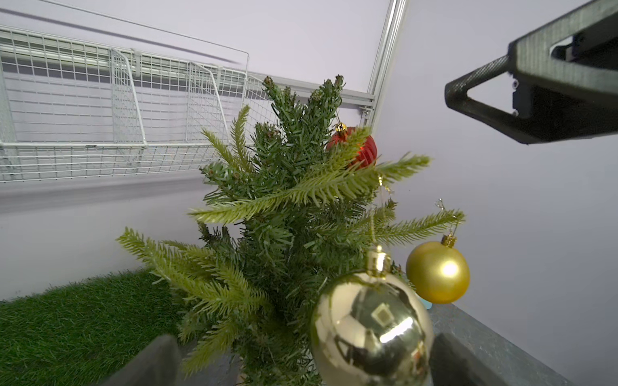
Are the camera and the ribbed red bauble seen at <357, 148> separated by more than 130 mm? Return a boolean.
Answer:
true
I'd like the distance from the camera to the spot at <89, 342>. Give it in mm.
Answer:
356 mm
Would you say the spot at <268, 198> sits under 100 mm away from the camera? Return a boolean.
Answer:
false
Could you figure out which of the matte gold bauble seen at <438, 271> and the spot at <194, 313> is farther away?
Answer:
the matte gold bauble seen at <438, 271>
